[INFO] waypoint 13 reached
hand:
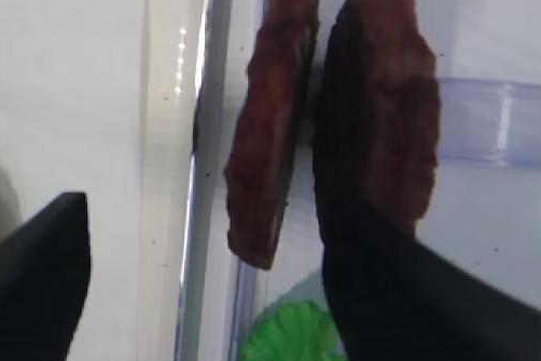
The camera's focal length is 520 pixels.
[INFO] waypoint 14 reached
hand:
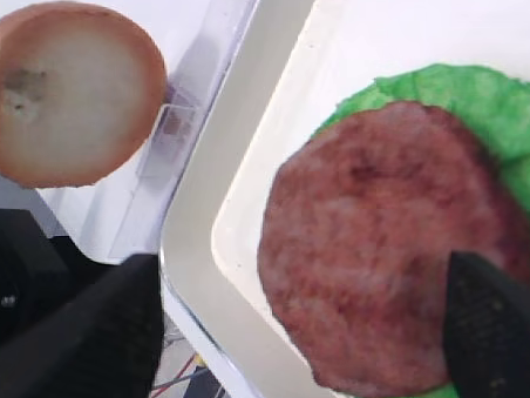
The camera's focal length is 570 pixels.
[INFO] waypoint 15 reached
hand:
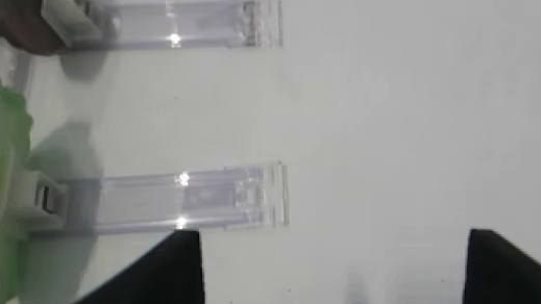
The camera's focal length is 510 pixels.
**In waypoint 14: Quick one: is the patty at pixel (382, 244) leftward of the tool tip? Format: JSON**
{"answer": false}

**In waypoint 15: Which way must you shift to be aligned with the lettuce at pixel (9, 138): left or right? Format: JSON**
{"answer": "left"}

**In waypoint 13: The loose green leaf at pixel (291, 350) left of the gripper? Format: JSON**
{"answer": false}

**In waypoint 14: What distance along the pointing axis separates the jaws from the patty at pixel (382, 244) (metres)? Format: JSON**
{"answer_m": 0.044}

